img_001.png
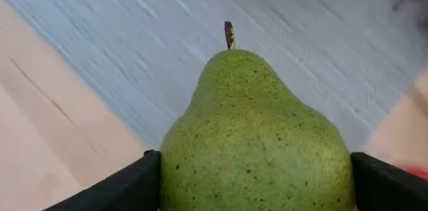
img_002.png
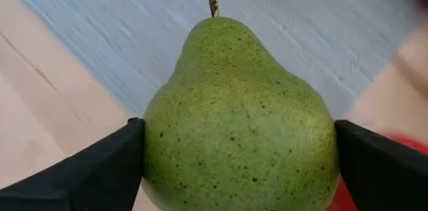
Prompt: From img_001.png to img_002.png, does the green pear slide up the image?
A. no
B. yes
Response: B

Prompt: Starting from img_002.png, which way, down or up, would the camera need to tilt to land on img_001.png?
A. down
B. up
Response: B

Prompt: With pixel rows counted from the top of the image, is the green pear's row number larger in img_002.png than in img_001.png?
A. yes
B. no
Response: B

